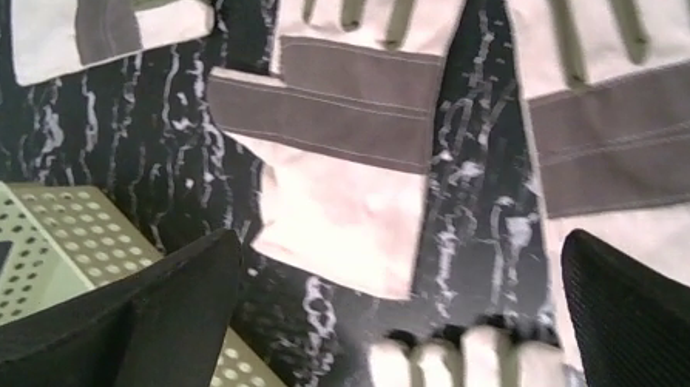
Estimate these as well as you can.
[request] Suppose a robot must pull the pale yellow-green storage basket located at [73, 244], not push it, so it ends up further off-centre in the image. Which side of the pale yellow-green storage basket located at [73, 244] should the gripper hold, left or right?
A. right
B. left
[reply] B
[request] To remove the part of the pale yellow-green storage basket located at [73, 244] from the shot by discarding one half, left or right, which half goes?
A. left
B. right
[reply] A
